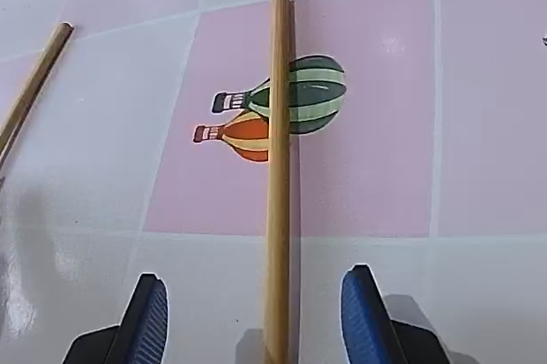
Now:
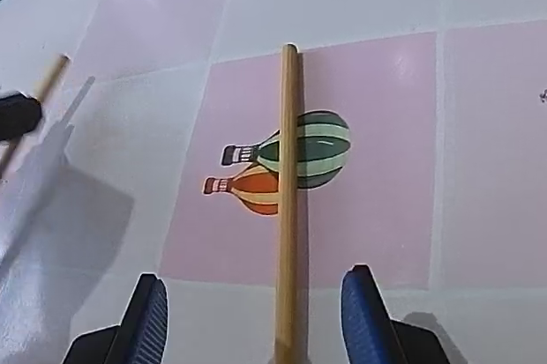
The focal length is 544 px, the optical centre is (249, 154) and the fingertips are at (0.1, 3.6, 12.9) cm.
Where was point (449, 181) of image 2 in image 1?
[445, 126]
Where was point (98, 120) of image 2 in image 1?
[84, 74]
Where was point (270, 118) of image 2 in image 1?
[261, 63]
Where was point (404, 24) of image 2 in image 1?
out of view
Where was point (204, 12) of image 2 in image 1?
out of view
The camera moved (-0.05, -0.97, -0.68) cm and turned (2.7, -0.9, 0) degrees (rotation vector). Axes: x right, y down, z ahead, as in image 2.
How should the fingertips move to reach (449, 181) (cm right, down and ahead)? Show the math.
In image 1: (445, 126)
Lens distortion: too large to triangulate
Estimated depth: about 15.8 cm
Right of the camera: about 6.1 cm
Down from the camera: about 0.8 cm
Offset = (right, down, depth) - fingertips = (6.1, 0.8, 15.8) - (0.1, 3.6, 12.9) = (6.0, -2.8, 2.9) cm
Between the fingers? no
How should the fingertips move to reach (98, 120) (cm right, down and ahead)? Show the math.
In image 1: (84, 74)
Lens distortion: too large to triangulate
Estimated depth: about 25.4 cm
Right of the camera: about -7.3 cm
Down from the camera: about -1.7 cm
Offset = (right, down, depth) - fingertips = (-7.3, -1.7, 25.4) - (0.1, 3.6, 12.9) = (-7.4, -5.3, 12.5) cm
Between the fingers? no
